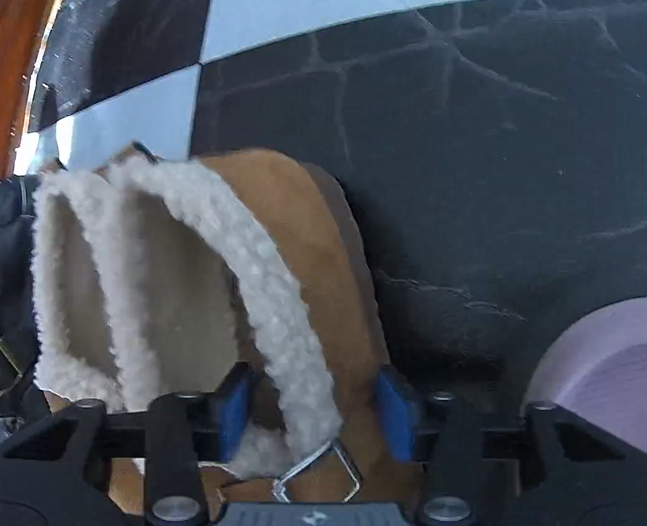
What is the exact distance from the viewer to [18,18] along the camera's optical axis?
1.400ft

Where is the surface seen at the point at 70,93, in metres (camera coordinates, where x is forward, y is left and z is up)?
(0.377, 0.245, 0.166)

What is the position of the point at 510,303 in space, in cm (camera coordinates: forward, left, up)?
(18.1, -7.8, -1.7)

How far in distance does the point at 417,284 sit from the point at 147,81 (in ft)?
0.833

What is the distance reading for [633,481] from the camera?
0.052 meters

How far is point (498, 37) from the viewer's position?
0.186 meters

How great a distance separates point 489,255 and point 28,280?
0.928 ft

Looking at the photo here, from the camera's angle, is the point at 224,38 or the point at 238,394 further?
the point at 224,38

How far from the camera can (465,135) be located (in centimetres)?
19.4

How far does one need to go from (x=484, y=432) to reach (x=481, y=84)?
16.2 cm

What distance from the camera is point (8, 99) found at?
43.5 cm

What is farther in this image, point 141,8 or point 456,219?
point 141,8

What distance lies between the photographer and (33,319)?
261mm

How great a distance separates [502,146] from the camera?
7.30 inches

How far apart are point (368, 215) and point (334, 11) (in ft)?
0.398

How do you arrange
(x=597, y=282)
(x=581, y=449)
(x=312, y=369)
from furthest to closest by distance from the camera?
(x=597, y=282)
(x=312, y=369)
(x=581, y=449)

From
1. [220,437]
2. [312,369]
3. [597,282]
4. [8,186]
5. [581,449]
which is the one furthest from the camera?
[8,186]

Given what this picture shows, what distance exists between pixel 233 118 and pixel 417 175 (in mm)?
123

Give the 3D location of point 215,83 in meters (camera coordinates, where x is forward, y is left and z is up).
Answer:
(0.274, 0.068, 0.115)

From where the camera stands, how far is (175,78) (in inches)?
11.64

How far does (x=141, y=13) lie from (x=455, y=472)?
402 mm

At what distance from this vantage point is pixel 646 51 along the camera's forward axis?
150 mm

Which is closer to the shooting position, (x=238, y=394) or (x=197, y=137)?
(x=238, y=394)
